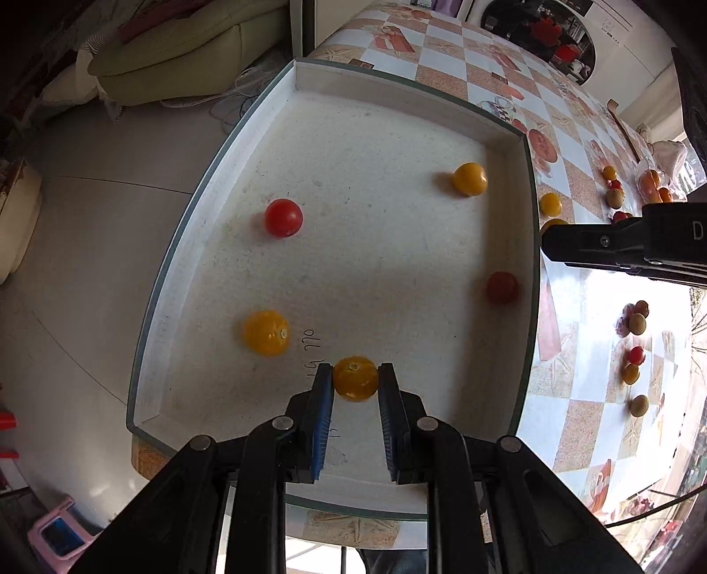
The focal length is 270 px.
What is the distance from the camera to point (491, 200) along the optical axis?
7.29 inches

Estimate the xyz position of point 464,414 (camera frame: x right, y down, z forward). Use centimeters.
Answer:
(6.8, 7.2, 15.2)

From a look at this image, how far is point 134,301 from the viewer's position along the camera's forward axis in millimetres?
675

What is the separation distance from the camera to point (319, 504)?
0.107 meters

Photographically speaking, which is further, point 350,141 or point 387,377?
point 350,141

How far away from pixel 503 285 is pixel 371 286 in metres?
0.085

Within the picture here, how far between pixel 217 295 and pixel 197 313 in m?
0.018

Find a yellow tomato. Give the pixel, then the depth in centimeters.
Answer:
(355, 378), 11.1 centimeters

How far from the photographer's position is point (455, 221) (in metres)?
0.175

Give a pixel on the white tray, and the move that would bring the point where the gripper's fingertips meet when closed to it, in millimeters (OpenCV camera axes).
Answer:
(150, 319), offset (-108, -25, -17)

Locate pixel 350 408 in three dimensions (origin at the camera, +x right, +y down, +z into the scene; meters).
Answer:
(-0.003, 0.060, 0.145)

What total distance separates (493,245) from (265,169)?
0.560 ft

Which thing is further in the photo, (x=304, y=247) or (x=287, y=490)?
(x=304, y=247)

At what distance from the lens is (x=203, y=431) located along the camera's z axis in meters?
0.133

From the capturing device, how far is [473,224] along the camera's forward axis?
0.582 ft

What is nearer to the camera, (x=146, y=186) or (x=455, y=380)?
(x=455, y=380)

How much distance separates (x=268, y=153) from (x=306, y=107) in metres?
0.060

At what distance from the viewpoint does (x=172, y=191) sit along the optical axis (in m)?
0.752

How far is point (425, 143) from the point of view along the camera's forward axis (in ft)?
0.617
